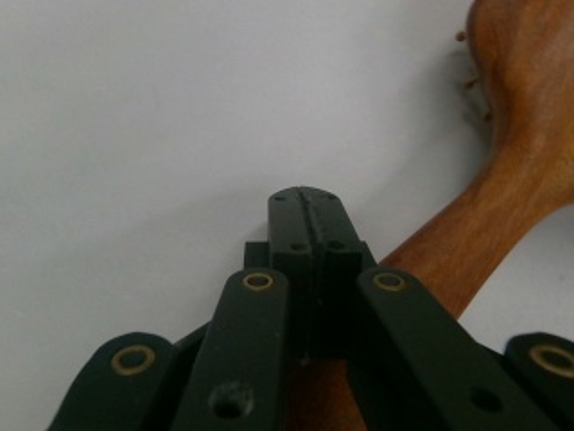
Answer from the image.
For pixel [277, 103] and the brush handle at [456, 261], whose distance to the camera is larger?
A. the brush handle at [456, 261] B. pixel [277, 103]
B. pixel [277, 103]
Where along the depth axis is pixel [230, 22], counting from the camera?
A. 27 centimetres B. 6 centimetres C. 13 centimetres D. 3 centimetres
C. 13 centimetres
Note to self: check how much farther pixel [521, 268] is from the camera than pixel [540, 69].
A. 2 centimetres B. 4 centimetres
B. 4 centimetres
distance camera pixel [304, 379]
A. 4 centimetres B. 2 centimetres C. 9 centimetres
C. 9 centimetres
distance camera pixel [130, 72]
A. 8 centimetres B. 12 centimetres
B. 12 centimetres
What distance separates pixel [558, 99] from the camera?
A. 13 centimetres B. 9 centimetres C. 19 centimetres
B. 9 centimetres
For the log: distance between pixel [558, 99] and the brush handle at [456, 261]?
A. 2 centimetres B. 1 centimetre C. 4 centimetres
C. 4 centimetres
How far is pixel [304, 379] to pixel [540, 69]?
A. 9 centimetres B. 5 centimetres
A. 9 centimetres
